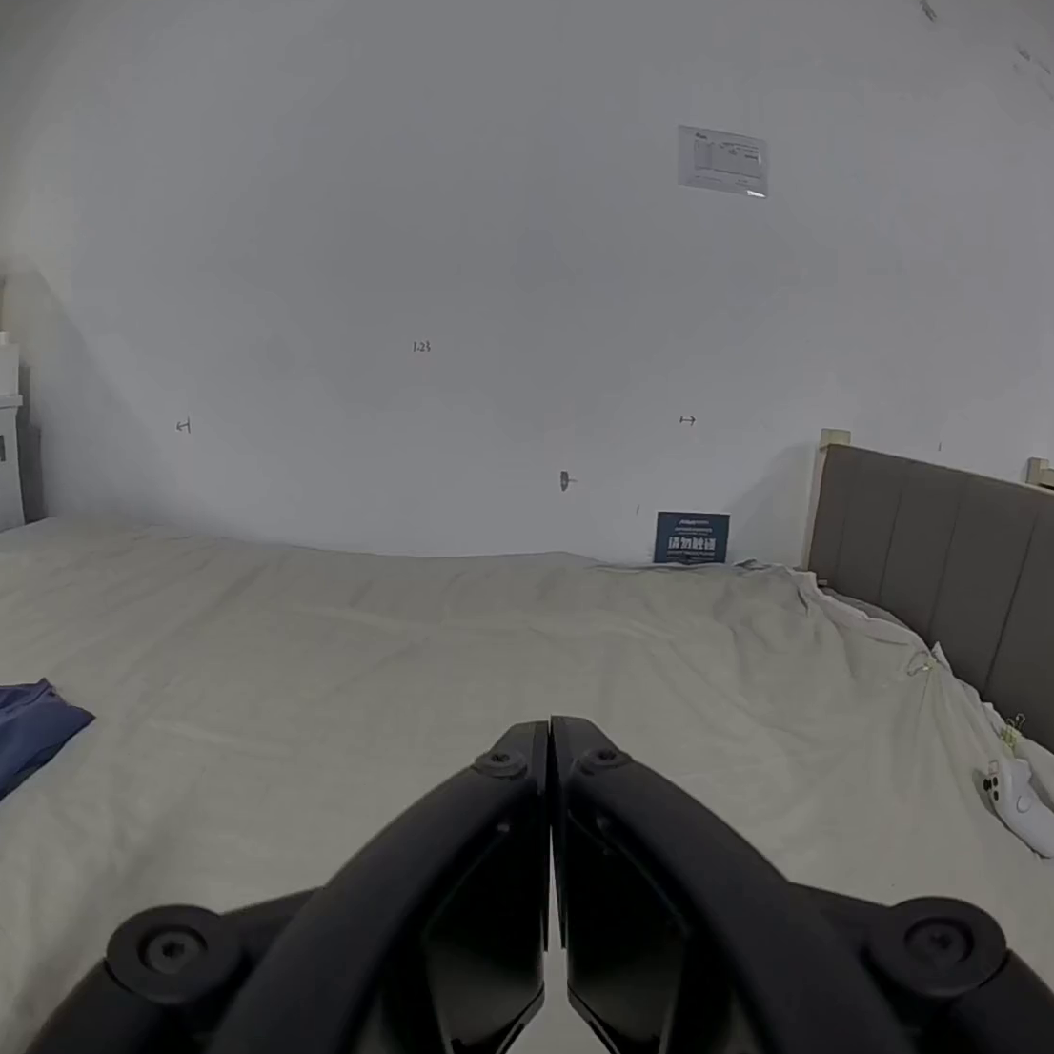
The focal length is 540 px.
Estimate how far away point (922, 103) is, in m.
1.041
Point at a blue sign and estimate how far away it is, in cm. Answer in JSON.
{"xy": [683, 537], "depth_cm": 123.9}
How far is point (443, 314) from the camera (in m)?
1.139
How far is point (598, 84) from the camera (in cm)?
104.5
